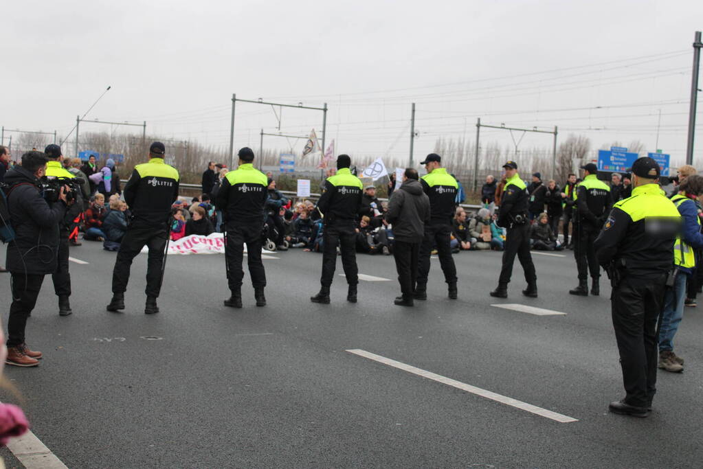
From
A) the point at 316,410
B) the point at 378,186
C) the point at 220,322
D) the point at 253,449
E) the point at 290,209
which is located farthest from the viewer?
the point at 378,186

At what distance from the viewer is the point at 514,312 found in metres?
10.4

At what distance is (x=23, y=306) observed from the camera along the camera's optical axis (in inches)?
263

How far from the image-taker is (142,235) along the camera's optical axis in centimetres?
940

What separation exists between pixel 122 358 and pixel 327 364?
1782 mm

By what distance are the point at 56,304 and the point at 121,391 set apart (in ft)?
13.9

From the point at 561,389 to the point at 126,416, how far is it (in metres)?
3.36

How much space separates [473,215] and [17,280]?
16.2m

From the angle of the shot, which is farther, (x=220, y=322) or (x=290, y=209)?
(x=290, y=209)

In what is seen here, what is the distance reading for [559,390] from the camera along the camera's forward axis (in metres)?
6.33

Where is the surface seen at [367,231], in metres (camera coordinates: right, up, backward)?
(0.38, 0.07, -19.06)

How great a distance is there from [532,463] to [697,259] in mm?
3477

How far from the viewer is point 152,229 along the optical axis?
9.42 metres

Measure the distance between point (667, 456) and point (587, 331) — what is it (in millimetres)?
4427

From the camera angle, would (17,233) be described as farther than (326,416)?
Yes

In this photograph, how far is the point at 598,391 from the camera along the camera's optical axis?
6371mm

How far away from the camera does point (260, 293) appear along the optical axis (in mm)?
10312

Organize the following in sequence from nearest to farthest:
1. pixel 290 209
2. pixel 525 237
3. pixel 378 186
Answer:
1. pixel 525 237
2. pixel 290 209
3. pixel 378 186

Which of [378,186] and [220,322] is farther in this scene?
[378,186]

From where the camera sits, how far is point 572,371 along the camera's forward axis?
7016 mm

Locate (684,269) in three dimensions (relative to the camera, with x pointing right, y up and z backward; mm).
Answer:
(2926, -308, -6969)

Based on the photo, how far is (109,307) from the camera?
9.31 m

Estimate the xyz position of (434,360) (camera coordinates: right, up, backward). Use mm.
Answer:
(762, -1159, -7273)
